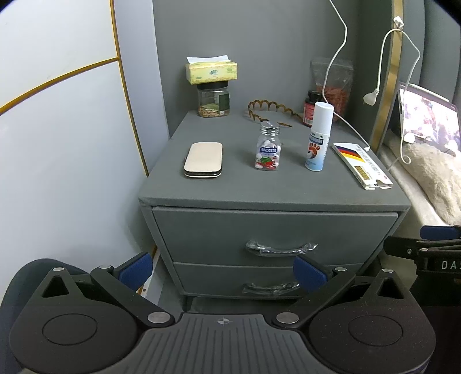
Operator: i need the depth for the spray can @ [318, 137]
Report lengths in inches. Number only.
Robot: 12.7
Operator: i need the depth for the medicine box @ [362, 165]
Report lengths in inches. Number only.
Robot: 14.4
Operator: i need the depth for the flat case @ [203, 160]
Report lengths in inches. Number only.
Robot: 15.4
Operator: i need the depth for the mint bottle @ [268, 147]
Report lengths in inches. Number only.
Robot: 13.8
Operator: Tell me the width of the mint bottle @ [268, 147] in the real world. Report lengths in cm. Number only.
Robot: 4.3
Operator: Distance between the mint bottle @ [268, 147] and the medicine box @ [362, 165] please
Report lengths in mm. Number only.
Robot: 205
